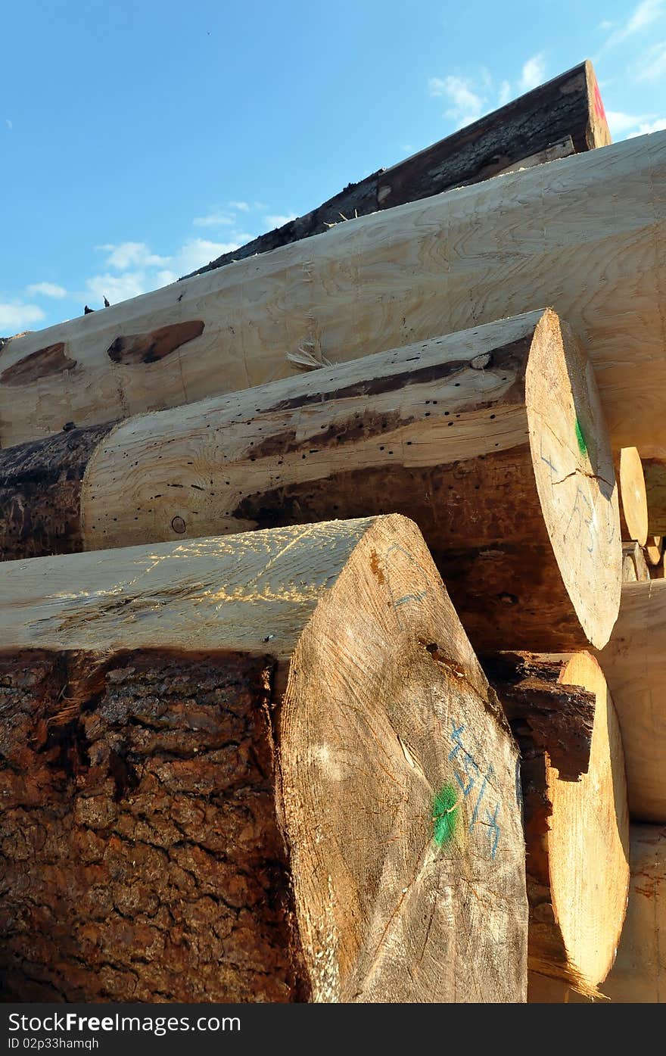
[request] Guess how far the log at (465, 157) is from the lens.
[reply] 13.8 feet
